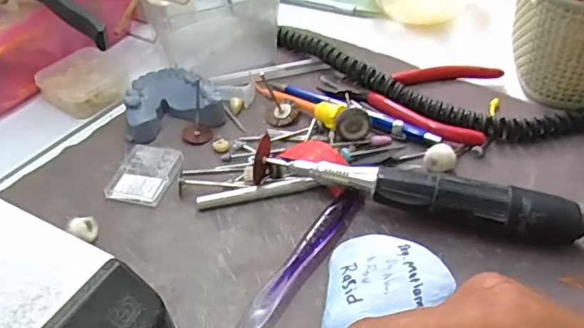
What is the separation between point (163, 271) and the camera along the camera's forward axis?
0.286 meters

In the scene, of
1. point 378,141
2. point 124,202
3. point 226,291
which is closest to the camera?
point 226,291

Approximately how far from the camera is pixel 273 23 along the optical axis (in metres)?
0.426

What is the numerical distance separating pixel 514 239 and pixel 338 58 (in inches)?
7.36

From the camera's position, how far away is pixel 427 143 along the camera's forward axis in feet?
1.162

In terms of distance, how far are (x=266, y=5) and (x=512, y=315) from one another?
1.068 ft

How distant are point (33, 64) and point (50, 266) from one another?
263 millimetres

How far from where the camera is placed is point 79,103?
0.390 meters

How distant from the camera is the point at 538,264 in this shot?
0.285 m

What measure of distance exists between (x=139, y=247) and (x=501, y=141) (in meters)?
0.240

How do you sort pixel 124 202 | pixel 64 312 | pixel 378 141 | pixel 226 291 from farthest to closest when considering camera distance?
pixel 378 141, pixel 124 202, pixel 226 291, pixel 64 312

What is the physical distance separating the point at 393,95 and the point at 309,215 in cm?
12.2

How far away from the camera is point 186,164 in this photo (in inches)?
13.71

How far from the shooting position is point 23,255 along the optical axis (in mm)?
215

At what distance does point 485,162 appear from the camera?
1.136 feet

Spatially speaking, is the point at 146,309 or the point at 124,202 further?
the point at 124,202

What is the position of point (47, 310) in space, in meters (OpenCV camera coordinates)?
(-0.089, 0.053, 0.194)

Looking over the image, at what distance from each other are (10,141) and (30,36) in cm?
9.1

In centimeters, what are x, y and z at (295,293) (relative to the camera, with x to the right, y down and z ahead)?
(0.2, 6.6, 27.4)

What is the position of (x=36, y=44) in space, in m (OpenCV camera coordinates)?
(-0.200, -0.094, 0.420)

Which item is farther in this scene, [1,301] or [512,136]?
[512,136]

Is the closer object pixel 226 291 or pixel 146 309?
pixel 146 309

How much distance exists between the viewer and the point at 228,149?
358mm
